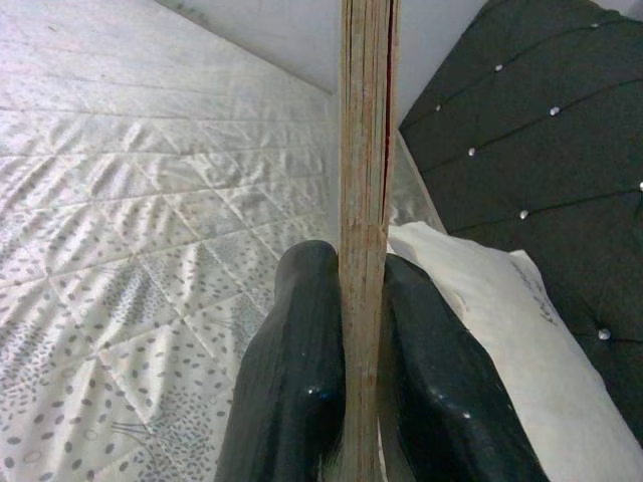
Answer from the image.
Prompt: Depth to point (496, 209), please.
(A) 52 cm (B) 88 cm
Response: (B)

Prompt: Point (192, 170) is further than point (100, 435) by how much?
(A) 101 cm (B) 180 cm (C) 32 cm (D) 57 cm
Response: (C)

Prompt: which one closer to camera, point (283, 270) or point (96, 465)?
(A) point (283, 270) (B) point (96, 465)
Response: (A)

Prompt: Straight-line distance, point (283, 270) to point (96, 465)?
(A) 17 cm (B) 4 cm (C) 34 cm (D) 8 cm
Response: (C)

